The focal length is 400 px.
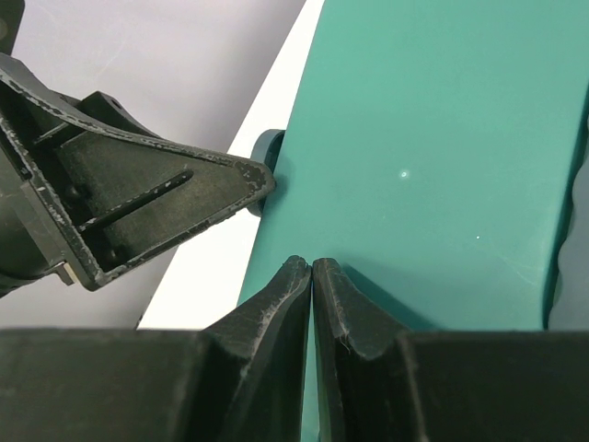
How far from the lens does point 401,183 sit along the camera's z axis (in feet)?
0.475

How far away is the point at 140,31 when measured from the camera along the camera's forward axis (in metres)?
0.454

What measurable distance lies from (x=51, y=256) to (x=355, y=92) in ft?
0.463

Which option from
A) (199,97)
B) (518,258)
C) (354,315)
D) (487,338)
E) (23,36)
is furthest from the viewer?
(199,97)

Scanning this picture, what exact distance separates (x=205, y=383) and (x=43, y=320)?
0.633 meters

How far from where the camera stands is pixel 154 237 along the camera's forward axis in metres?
0.169

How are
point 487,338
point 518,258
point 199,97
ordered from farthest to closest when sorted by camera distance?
point 199,97, point 518,258, point 487,338

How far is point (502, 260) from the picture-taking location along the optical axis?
0.120 m

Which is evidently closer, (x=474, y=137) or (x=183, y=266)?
(x=474, y=137)

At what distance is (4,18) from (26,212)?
0.106 m

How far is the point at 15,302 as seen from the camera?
0.532m

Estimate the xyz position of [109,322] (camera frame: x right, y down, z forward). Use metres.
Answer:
(-0.280, 0.155, 0.621)

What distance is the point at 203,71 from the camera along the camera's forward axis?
512 mm

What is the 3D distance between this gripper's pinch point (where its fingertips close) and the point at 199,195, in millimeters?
57

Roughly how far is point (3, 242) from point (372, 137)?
0.167 metres

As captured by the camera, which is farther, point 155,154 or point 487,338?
point 155,154

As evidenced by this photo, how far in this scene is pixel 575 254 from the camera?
10.9cm

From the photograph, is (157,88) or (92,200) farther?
(157,88)

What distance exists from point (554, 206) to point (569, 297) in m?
0.028

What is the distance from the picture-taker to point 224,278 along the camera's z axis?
17.82 inches

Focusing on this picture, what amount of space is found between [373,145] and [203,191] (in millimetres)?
72

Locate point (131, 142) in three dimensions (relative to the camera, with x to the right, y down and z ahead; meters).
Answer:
(-0.065, -0.032, 0.163)

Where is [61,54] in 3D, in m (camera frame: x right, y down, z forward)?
(-0.244, -0.174, 0.428)

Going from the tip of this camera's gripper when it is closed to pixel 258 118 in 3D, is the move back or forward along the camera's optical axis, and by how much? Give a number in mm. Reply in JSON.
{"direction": "forward", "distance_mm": 333}

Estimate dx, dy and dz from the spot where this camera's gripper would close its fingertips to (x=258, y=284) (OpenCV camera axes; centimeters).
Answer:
(-2.3, 1.0, 2.6)

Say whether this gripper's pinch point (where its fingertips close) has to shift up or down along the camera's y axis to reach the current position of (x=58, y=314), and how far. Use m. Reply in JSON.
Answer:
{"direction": "down", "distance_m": 0.112}

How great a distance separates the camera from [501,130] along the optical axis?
0.422 ft
